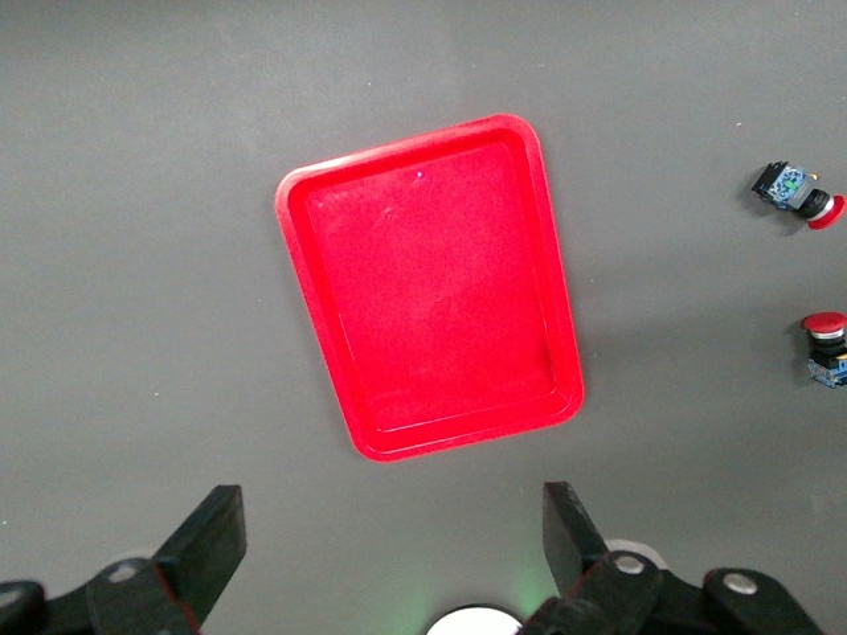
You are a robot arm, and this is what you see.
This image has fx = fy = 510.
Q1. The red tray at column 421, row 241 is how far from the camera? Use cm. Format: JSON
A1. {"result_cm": 54.2}

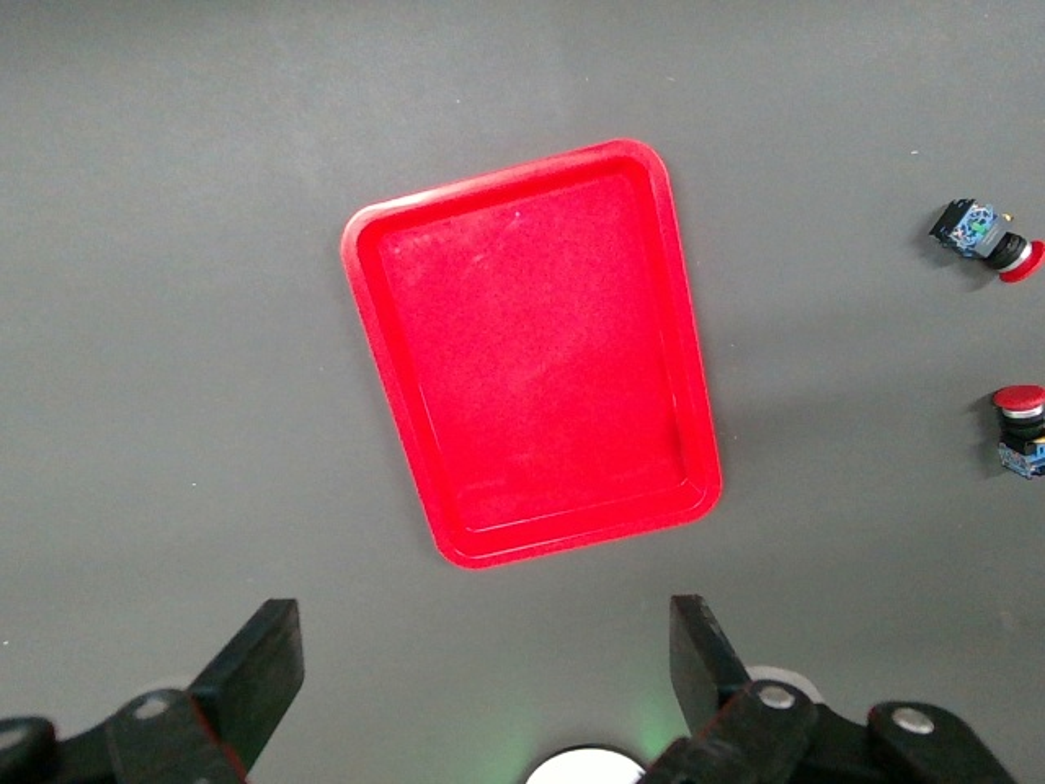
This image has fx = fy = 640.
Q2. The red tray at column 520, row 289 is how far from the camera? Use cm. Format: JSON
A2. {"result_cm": 53.9}

